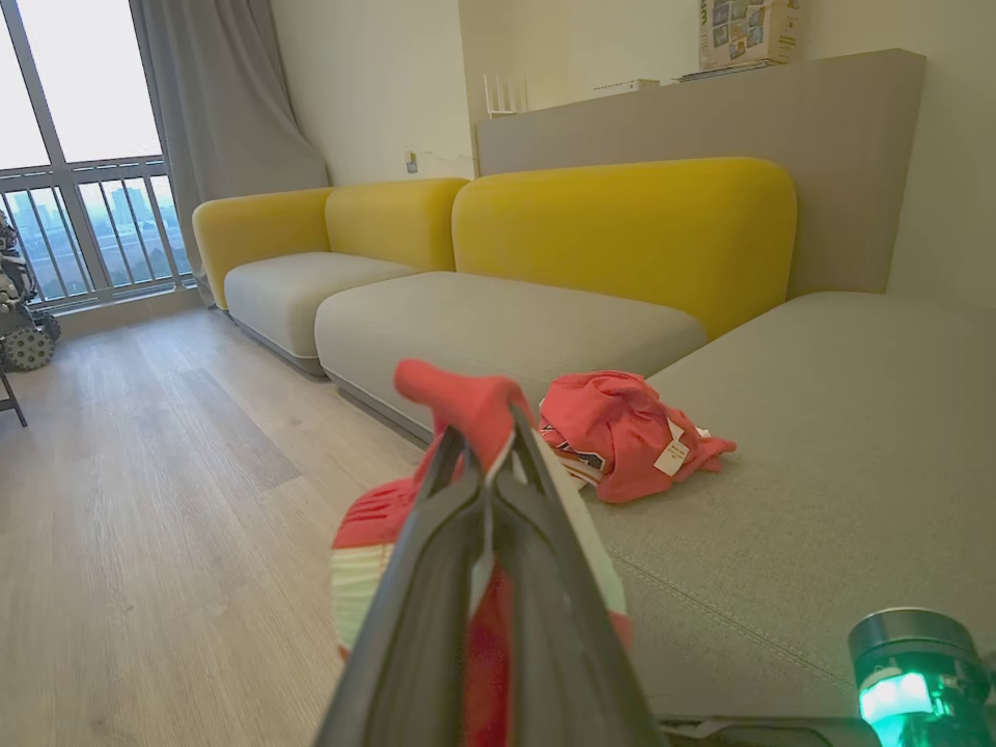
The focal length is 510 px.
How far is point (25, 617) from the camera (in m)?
0.911
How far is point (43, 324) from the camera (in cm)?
254.5
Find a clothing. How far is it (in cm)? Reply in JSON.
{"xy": [626, 442], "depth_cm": 51.7}
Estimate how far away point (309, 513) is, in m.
1.149
